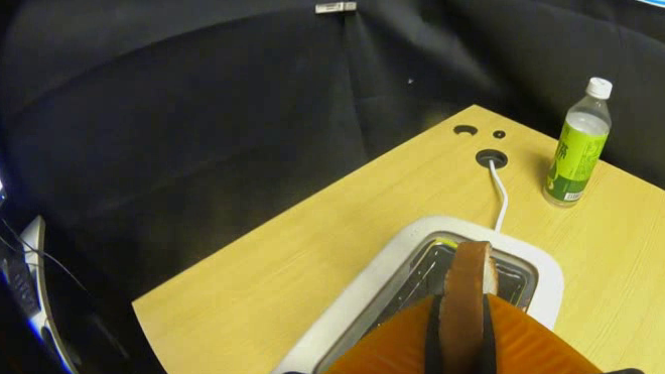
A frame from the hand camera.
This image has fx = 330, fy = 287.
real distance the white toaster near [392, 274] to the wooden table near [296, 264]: 237 millimeters.
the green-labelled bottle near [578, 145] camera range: 321 millimeters.
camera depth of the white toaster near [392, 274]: 203 millimeters.
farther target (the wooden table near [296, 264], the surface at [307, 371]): The wooden table near [296, 264].
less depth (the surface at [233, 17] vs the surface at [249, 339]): The surface at [249, 339].
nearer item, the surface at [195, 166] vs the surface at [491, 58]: The surface at [491, 58].
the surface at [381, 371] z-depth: 87 millimeters.
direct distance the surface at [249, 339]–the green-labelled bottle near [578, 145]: 485 millimeters.
